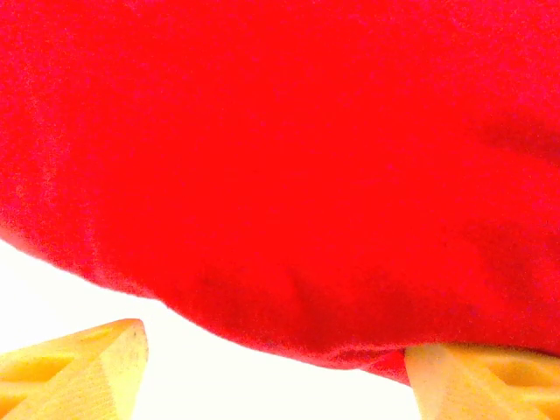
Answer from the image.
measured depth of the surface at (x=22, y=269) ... 13.3 cm
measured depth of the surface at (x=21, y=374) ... 6.9 cm
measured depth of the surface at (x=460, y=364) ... 7.0 cm
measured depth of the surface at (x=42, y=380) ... 7.4 cm
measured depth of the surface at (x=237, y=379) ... 12.2 cm
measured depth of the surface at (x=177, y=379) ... 12.5 cm
